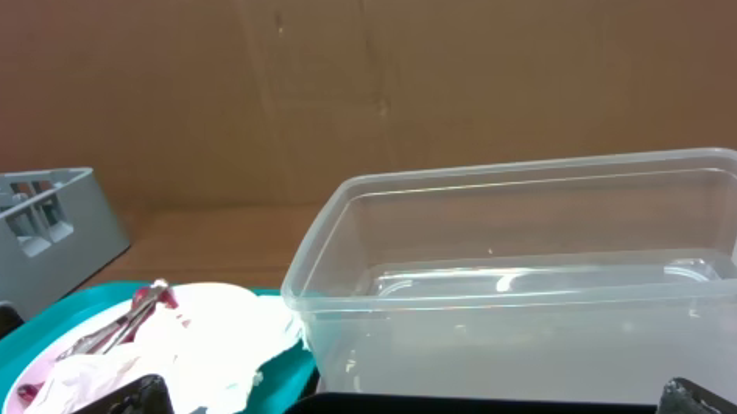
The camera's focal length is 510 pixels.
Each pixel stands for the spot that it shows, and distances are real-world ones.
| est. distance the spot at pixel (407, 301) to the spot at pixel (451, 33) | 38.0 centimeters |
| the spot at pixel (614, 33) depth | 51.0 centimeters |
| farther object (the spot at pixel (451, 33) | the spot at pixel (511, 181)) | The spot at pixel (451, 33) |
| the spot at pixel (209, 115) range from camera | 67.2 centimeters |
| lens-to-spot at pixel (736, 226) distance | 36.5 centimeters |
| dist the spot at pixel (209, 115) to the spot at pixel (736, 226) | 59.0 centimeters |
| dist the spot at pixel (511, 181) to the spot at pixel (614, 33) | 23.1 centimeters |
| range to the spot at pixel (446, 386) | 30.1 centimeters |
